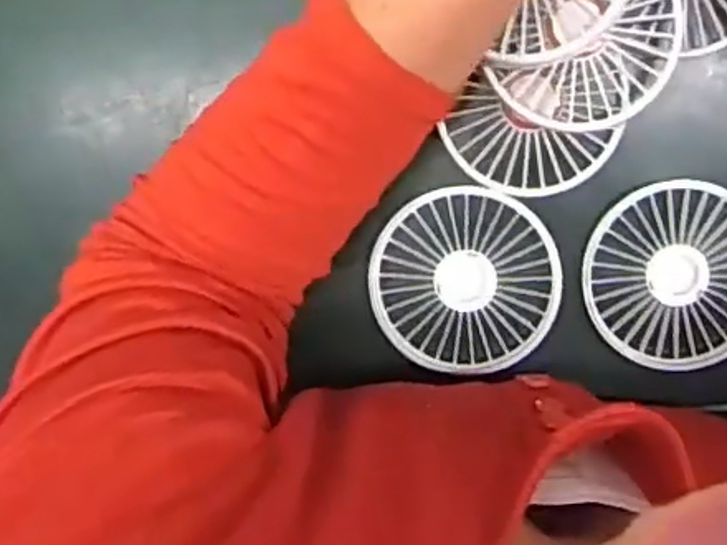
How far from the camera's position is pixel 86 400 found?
11.51 inches

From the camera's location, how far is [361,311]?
44.3cm

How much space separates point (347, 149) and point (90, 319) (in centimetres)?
11.0

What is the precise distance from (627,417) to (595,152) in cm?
15.7

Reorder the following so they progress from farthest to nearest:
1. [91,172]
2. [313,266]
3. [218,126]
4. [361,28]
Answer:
[91,172] → [313,266] → [218,126] → [361,28]

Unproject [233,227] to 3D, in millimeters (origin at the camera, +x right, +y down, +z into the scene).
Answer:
(-47, -17, 353)

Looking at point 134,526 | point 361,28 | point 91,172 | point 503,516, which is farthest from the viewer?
point 91,172

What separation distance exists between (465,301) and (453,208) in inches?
1.73

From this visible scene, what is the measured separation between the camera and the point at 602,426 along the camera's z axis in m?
0.307

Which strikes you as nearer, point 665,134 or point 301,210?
point 301,210

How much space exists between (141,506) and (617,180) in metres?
0.274

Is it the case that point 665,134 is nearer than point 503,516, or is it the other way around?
point 503,516

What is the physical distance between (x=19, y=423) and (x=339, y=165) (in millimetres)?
138

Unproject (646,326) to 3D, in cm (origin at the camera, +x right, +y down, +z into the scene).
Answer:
(13.8, 2.6, 44.3)

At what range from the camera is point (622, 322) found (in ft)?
1.439

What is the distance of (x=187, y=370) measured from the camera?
305 millimetres

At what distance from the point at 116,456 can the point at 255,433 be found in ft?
0.167

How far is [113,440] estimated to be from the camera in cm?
27.0

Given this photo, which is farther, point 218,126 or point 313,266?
point 313,266

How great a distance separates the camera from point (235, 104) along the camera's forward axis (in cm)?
35.2

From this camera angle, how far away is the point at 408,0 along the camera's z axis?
30.2cm

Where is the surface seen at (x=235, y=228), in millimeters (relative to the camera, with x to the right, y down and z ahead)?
(-47, -16, 353)

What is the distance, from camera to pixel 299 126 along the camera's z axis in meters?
0.339
